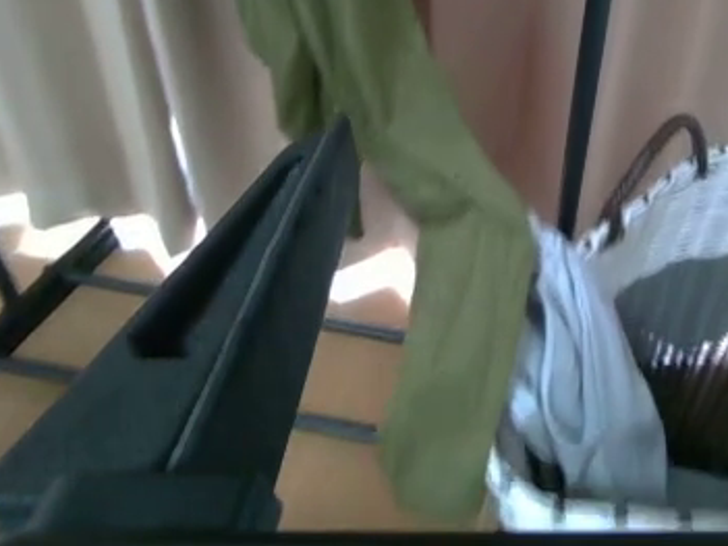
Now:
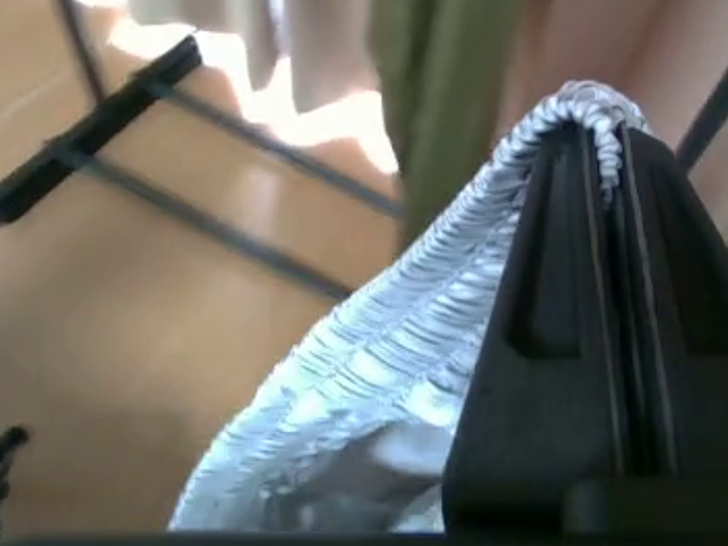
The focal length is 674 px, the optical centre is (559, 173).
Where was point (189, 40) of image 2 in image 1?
[102, 224]
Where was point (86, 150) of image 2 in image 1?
[0, 352]
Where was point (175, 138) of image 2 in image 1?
[98, 317]
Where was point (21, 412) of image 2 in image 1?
out of view
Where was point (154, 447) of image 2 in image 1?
out of view
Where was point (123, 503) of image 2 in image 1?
out of view
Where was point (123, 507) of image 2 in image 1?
out of view
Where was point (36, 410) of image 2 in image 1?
out of view
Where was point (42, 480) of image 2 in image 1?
out of view
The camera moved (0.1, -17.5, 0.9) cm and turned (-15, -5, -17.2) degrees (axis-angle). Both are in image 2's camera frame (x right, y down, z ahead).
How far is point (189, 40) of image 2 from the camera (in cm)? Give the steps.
Same point in image 1: (102, 224)
Lens distortion: too large to triangulate
Estimated depth ≈ 100.6 cm
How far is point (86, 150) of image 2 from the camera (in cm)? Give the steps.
Same point in image 1: (0, 352)
Lens distortion: too large to triangulate
Estimated depth ≈ 88.1 cm
